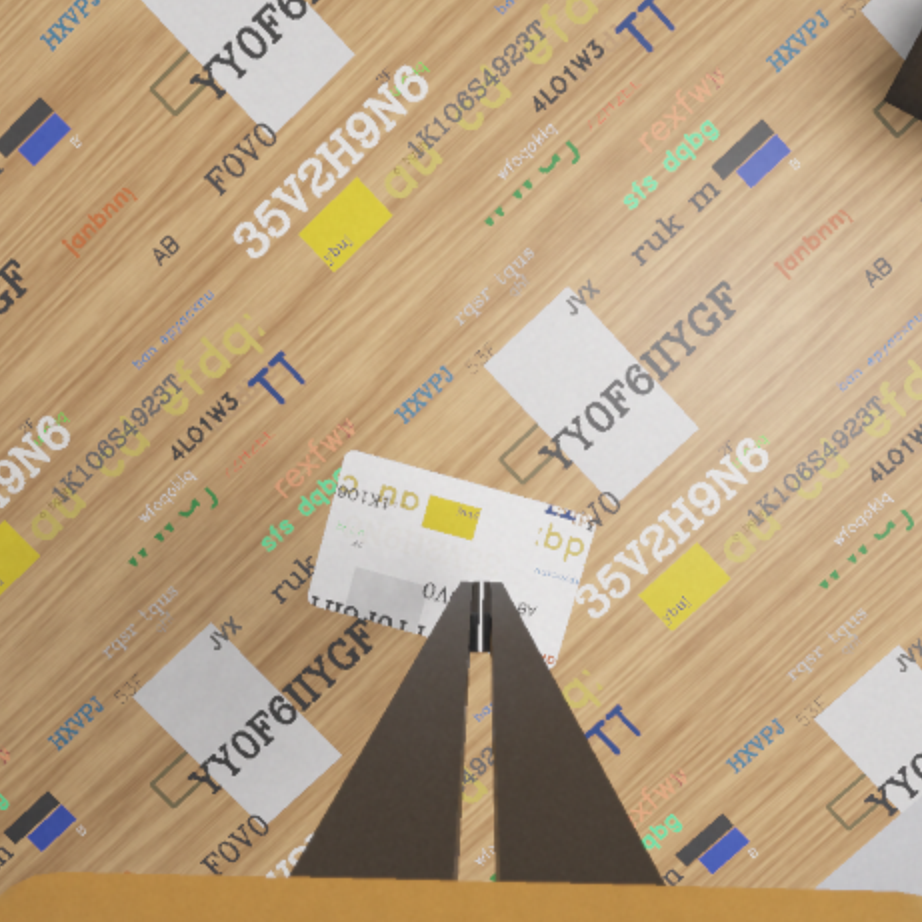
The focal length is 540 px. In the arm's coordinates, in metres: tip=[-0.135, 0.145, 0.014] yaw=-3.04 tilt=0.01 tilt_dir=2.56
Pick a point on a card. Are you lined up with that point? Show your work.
Card: at (441, 543)
Where the gripper would land: (481, 566)
Error right in the image: about -0.013 m
Error up in the image: about 0.008 m
Image right, in the arm's axes = (cos(yaw), sin(yaw)) = (cos(-3.04), sin(-3.04)) = (-0.995, -0.101)
Image up, in the arm's axes = (-sin(yaw), cos(yaw)) = (0.101, -0.995)
Move = error right * image right + error up * image up = -0.013 * (-0.995, -0.101) + 0.008 * (0.101, -0.995) = (0.014, -0.007) m
Goal = tip + move = (-0.135, 0.145) + (0.014, -0.007) = (-0.121, 0.138) m
Distance to move = sqrt(0.014^2 + (-0.007)^2) = 0.016 m
Lined up (within 0.02 m)? 0.016 < 0.02, so yes
